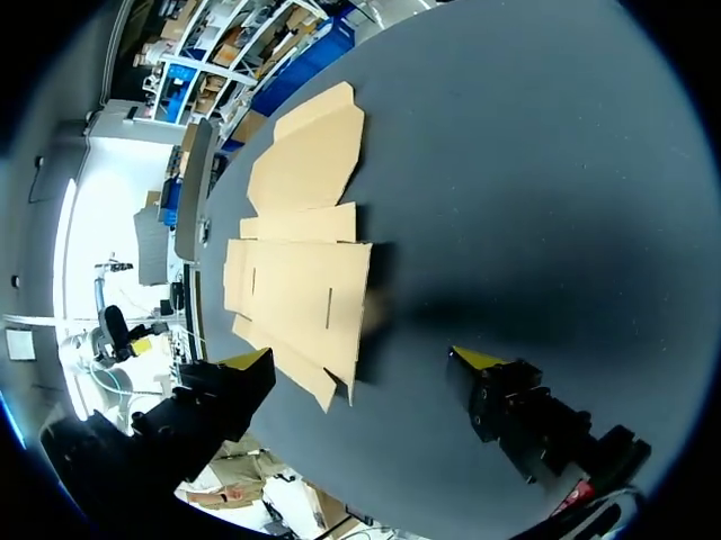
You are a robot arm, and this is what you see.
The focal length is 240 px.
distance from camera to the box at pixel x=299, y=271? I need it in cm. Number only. 27.4
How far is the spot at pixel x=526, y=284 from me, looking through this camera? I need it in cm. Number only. 13.0
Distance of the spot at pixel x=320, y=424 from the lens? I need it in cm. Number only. 25.8
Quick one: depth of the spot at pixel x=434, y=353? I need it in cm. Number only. 17.2
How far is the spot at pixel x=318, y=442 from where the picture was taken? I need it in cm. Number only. 26.2
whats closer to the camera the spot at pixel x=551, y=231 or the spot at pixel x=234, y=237 spot at pixel x=551, y=231
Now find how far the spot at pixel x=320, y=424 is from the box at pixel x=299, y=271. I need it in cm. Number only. 20.1
